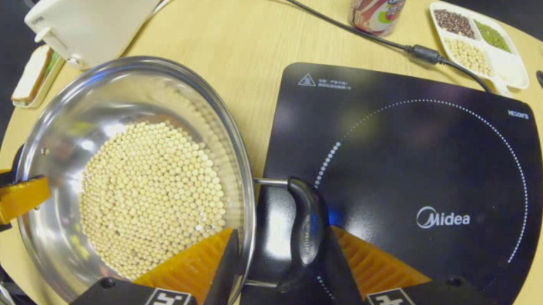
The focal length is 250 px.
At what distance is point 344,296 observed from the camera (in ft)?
0.25

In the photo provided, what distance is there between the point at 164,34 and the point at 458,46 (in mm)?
374

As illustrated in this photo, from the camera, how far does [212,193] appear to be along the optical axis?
0.18m

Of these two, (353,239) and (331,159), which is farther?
(331,159)

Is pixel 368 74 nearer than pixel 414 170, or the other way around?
pixel 414 170

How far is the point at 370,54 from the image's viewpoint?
220mm

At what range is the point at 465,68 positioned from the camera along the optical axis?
0.17 m

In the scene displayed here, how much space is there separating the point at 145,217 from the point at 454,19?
0.43 metres

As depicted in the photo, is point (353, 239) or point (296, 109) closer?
point (353, 239)

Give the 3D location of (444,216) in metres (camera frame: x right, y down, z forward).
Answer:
(0.111, 0.049, 0.126)

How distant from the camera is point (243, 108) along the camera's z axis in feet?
0.72

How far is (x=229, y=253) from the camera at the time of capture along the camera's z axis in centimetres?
11.6

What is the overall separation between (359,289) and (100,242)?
229 mm

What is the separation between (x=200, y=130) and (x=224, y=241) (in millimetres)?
98

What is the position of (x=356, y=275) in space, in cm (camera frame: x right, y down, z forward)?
(3.4, 5.8, 8.6)

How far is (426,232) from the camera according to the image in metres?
0.13

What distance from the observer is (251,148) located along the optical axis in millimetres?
206
